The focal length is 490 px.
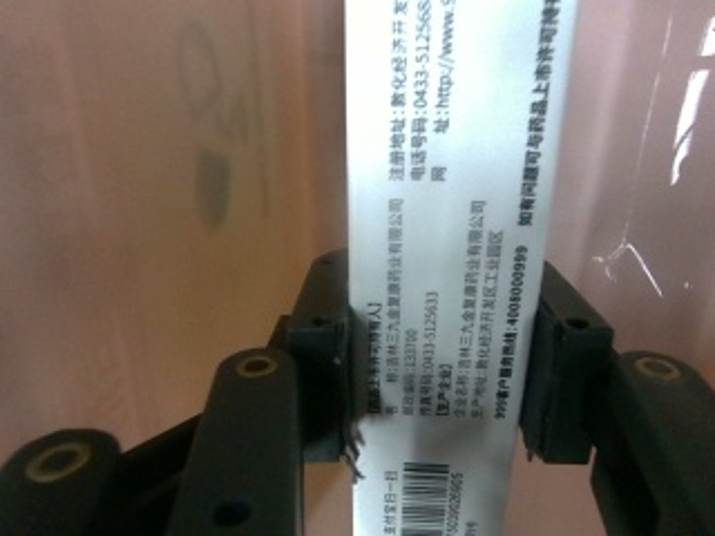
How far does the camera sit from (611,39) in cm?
13.5

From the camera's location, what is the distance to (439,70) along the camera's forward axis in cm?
6.7

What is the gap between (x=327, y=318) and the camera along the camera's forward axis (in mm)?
80

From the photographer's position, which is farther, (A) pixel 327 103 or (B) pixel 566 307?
(A) pixel 327 103

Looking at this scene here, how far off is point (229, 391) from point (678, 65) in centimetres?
14.9

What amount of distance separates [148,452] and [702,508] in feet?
0.219

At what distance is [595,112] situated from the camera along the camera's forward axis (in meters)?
0.143

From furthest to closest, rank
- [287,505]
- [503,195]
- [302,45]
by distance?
[302,45]
[503,195]
[287,505]

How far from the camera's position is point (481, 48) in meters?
0.066

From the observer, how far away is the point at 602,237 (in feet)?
0.517

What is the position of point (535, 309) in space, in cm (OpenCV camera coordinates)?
(2.9, 0.7, 7.9)

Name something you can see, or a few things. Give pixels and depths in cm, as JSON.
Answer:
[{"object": "white printed carton", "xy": [443, 224], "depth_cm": 7.5}]

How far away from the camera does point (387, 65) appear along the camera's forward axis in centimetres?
6.8

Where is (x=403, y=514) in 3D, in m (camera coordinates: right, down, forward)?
(0.009, 0.048, 0.094)

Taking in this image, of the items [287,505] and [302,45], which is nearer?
[287,505]

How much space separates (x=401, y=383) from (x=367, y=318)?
0.014 m

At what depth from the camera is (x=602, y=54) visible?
137 mm

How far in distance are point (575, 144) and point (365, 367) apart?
0.108 metres
